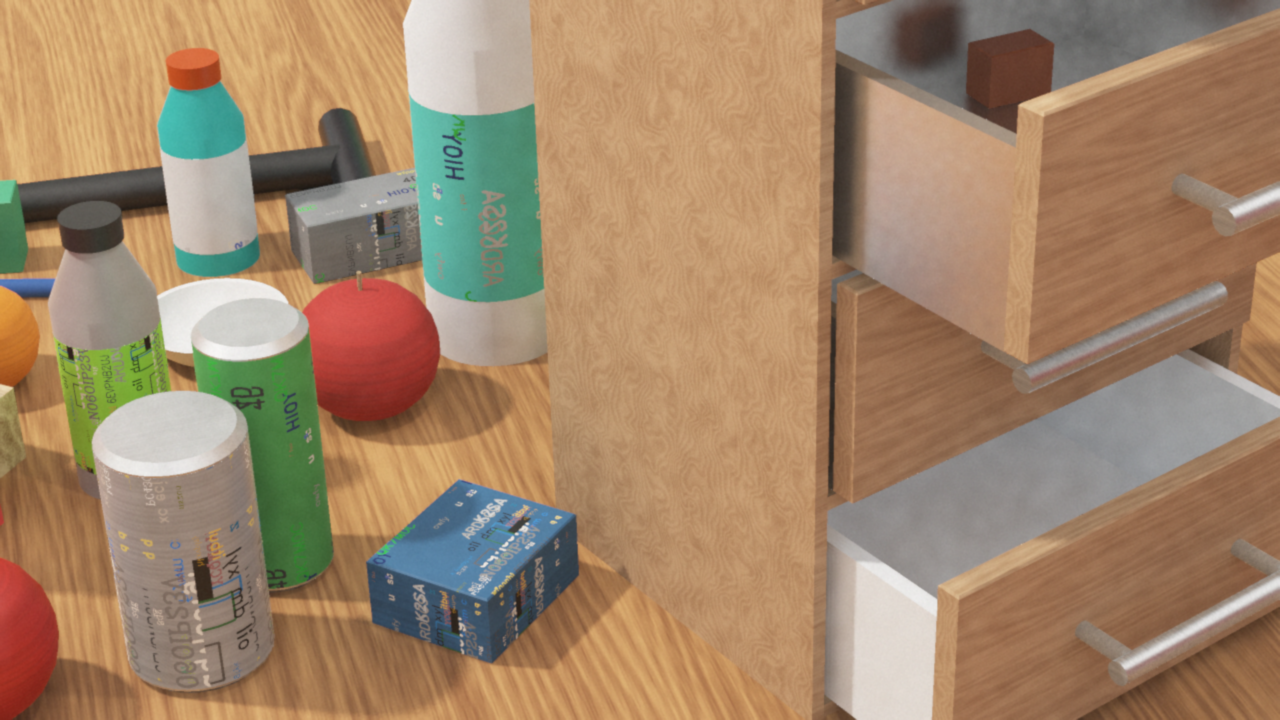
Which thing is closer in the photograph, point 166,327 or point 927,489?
point 927,489

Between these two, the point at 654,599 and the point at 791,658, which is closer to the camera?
the point at 791,658

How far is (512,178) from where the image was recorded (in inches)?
49.02

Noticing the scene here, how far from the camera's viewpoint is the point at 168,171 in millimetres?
1370

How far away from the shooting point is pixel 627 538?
3.646 ft

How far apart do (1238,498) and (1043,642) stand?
11.7 cm

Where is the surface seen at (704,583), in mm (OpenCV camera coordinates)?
(29, 100, 1066)

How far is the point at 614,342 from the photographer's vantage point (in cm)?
106.2

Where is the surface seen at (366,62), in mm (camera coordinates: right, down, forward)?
(-191, -207, 1661)

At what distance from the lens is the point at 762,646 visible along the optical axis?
41.06 inches

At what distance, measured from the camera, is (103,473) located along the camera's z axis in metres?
1.01

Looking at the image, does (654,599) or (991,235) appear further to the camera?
(654,599)

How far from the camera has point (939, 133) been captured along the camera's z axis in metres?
0.85

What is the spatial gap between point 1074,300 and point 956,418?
0.15m

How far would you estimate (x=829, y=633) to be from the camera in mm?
1018

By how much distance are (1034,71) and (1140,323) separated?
0.415ft

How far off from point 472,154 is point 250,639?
303mm
